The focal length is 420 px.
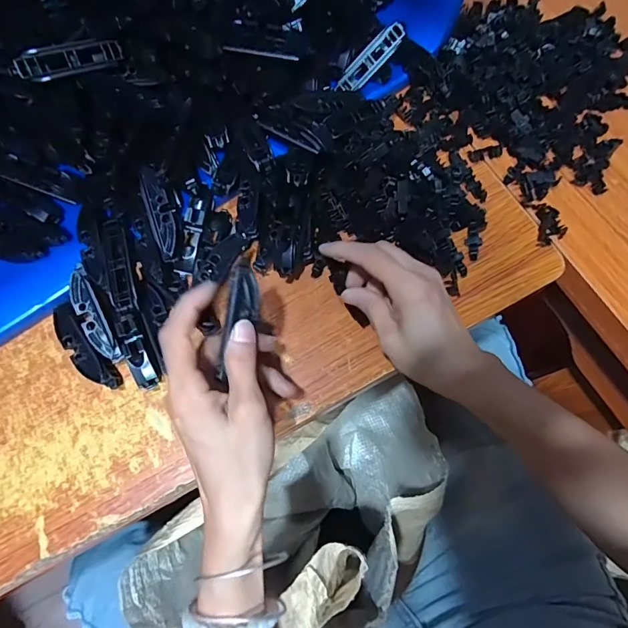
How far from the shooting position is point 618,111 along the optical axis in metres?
0.42

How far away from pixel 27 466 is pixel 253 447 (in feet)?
0.61

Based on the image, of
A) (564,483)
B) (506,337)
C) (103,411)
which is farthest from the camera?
(506,337)

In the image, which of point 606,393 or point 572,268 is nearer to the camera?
point 572,268

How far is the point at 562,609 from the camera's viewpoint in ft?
1.16

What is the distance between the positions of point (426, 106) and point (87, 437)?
1.349ft

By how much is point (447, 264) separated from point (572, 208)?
5.54 inches

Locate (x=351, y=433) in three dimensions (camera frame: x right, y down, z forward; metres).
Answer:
(0.051, 0.166, 0.576)

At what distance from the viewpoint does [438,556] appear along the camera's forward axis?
0.42 metres

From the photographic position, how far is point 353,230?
35.9 cm

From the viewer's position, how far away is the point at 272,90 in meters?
0.35

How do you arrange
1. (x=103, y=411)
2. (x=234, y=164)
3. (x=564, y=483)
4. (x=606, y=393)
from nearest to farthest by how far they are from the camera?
(x=564, y=483) → (x=103, y=411) → (x=234, y=164) → (x=606, y=393)

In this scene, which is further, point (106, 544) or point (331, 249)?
point (106, 544)

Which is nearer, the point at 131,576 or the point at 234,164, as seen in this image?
the point at 234,164

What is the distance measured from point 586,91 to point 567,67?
30mm

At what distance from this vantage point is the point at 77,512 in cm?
29.0

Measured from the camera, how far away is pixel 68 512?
11.43 inches

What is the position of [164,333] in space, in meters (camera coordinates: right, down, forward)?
(-0.085, 0.011, 0.238)

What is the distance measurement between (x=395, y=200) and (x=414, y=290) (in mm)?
106

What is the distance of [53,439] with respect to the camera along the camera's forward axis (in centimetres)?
30.7

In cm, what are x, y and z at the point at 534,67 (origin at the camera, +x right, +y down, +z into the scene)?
(20.6, -23.1, 39.0)

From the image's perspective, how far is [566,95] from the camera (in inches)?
16.24

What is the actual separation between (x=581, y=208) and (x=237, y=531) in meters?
0.39
